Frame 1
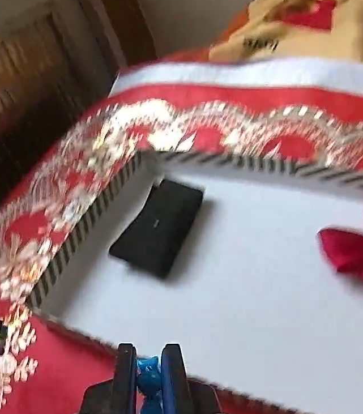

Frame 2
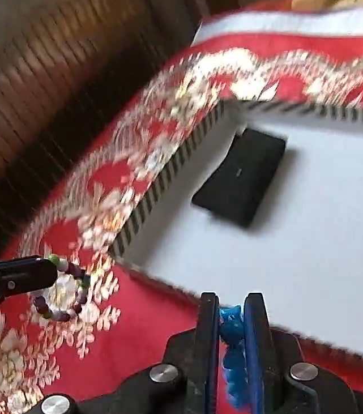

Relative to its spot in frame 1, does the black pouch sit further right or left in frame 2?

right

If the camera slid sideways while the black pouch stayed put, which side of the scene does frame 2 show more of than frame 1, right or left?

left

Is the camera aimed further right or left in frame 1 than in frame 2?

right

